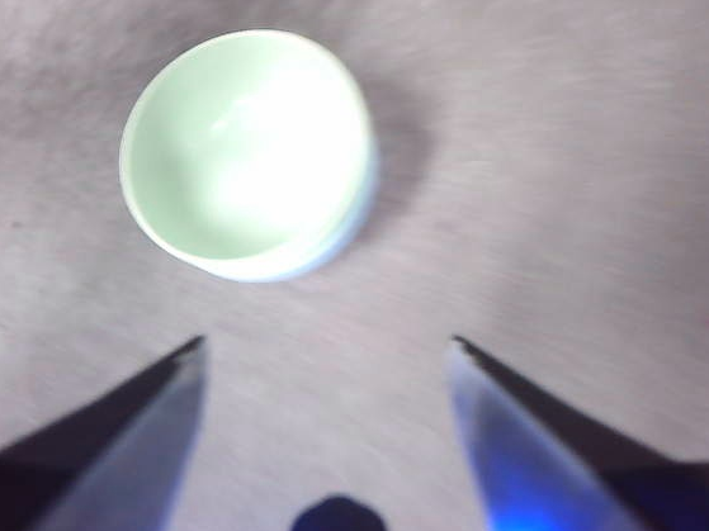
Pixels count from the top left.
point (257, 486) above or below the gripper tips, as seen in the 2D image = below
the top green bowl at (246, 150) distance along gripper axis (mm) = 278
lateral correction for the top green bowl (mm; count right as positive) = -57
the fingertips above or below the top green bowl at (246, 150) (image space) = below
